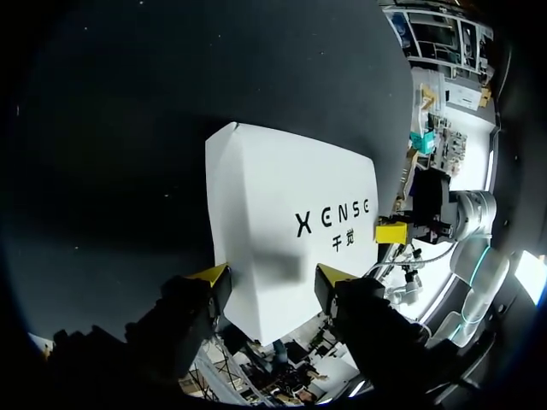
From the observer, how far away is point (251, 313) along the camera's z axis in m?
0.114

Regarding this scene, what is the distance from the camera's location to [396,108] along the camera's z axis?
33.9cm

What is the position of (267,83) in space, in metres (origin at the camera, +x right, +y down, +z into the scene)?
(-0.006, -0.096, 0.125)

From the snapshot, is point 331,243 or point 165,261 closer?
point 165,261

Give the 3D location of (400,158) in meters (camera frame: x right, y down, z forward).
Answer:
(0.407, -0.138, 0.473)

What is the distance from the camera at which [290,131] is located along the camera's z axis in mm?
157

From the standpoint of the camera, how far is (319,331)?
13.890ft

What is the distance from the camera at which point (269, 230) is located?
11.4 centimetres

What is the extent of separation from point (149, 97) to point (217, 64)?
0.052 m

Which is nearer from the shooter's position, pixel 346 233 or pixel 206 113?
pixel 206 113

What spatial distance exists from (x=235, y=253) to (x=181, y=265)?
5.9 centimetres

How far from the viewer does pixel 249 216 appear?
104 millimetres

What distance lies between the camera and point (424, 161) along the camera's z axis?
3041mm

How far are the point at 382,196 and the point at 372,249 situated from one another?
0.778ft

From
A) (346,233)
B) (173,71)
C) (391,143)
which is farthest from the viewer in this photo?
(391,143)

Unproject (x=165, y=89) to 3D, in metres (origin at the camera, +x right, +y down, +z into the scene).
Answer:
(-0.069, -0.070, 0.082)

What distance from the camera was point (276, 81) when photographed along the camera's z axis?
129 mm

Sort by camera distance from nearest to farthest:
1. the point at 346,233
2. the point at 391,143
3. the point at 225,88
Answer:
the point at 225,88 < the point at 346,233 < the point at 391,143

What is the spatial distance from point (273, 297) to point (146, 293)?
0.368ft

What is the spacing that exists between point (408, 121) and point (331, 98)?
0.515 m

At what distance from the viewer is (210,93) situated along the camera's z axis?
0.335ft

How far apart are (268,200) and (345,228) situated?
11.0 cm

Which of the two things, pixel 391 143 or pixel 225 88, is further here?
pixel 391 143
